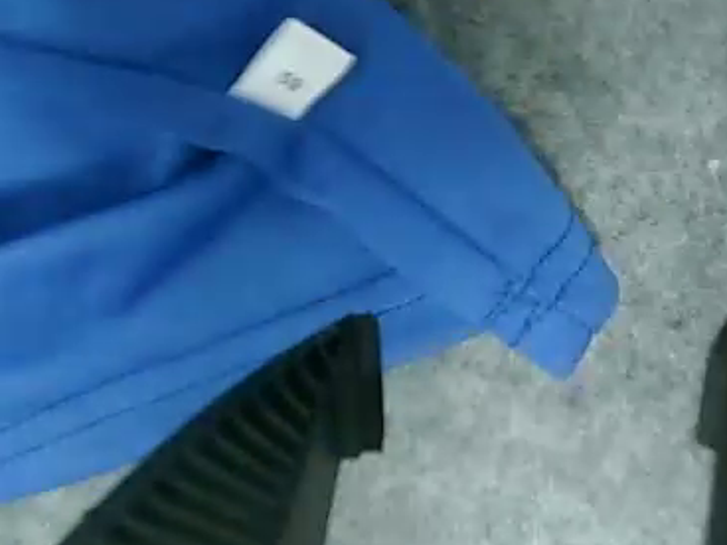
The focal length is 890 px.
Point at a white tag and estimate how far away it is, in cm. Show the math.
Position in the image: (293, 77)
Endpoints: (268, 108), (322, 35)
Apparent size = sqrt((322 - 268)^2 + (108 - 35)^2) = 91 px
Physical size: about 1.7 cm
Distance from the camera = focal length * physical size / apparent size = 890 * 1.7 / 91 = 16.6 cm
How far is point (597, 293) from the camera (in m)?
0.176
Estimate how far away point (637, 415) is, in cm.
18.3
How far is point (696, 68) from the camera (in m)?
0.175
